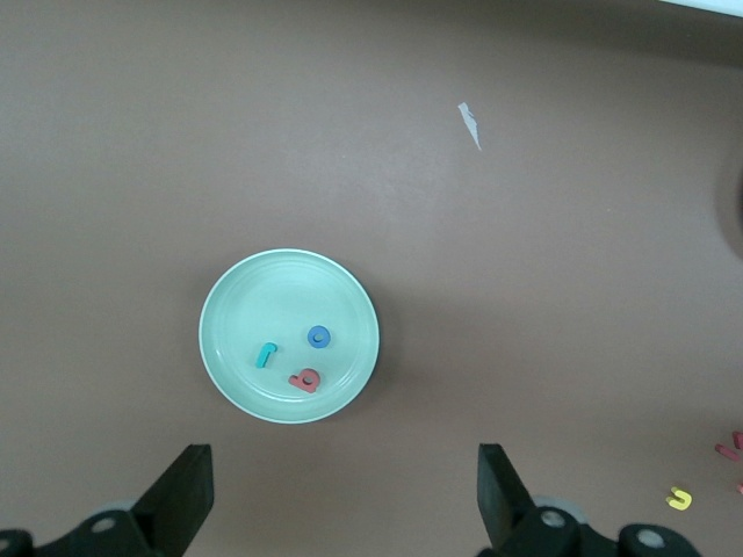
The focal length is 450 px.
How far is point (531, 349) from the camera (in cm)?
52.4
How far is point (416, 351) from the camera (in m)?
0.523
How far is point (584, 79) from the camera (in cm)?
48.3
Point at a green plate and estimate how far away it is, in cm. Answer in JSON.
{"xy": [280, 293], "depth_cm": 50.8}
